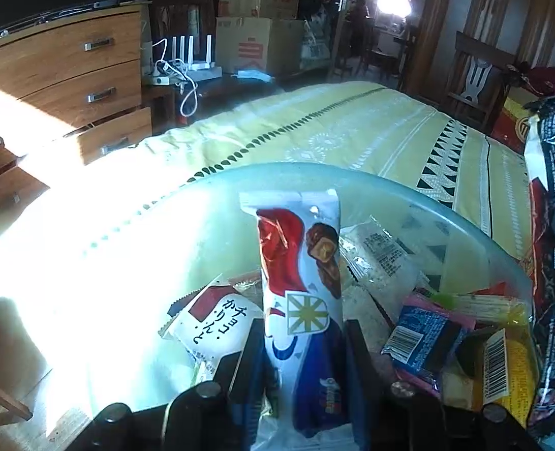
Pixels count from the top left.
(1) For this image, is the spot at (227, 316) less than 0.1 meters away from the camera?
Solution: Nope
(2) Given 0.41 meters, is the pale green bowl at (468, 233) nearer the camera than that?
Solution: Yep
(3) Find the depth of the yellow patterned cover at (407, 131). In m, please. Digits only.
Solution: 0.792
